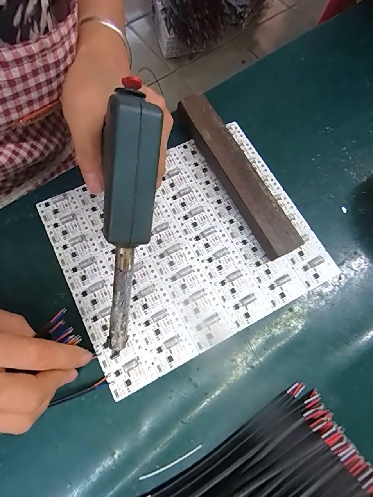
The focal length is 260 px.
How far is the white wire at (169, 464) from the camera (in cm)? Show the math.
Endpoints: (139, 480), (202, 446)
True size ~ 5.8 cm
Apparent size = sqrt((202 - 139)**2 + (480 - 446)**2) = 72 px
Depth = focal length * true size / apparent size = 260 * 5.8 / 72 = 20.9 cm
